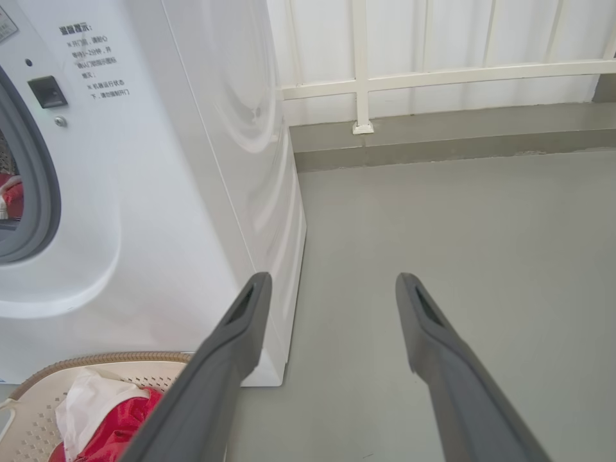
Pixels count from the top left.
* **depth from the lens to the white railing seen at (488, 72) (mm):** 893
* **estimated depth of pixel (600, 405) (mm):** 387
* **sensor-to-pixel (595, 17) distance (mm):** 809
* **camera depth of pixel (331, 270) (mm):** 664
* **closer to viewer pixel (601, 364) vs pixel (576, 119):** pixel (601, 364)
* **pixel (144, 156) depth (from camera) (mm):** 244
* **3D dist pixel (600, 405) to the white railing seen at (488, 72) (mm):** 877
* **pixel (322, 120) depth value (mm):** 1091
